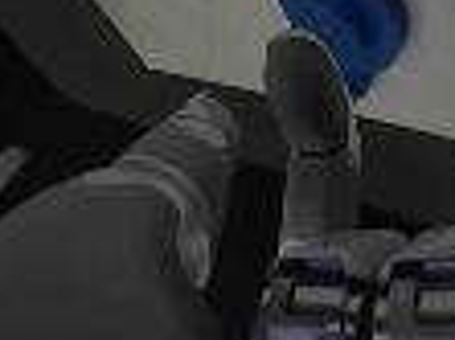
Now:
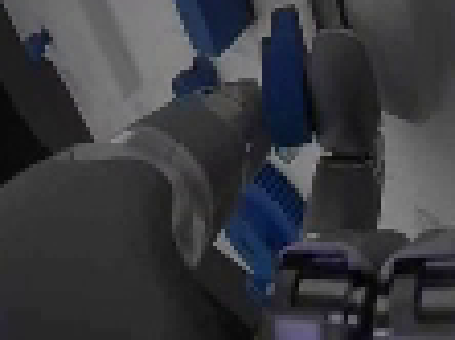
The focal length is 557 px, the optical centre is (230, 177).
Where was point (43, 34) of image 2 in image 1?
out of view
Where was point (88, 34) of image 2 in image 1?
out of view
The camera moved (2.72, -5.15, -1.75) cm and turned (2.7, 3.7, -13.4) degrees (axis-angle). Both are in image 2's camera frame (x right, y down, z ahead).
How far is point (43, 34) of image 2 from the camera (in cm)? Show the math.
Match in image 1: out of view, so can't triangulate
Estimated depth ~ 32.2 cm
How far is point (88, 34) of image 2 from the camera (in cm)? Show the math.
Match in image 1: out of view, so can't triangulate
Estimated depth ~ 27.6 cm
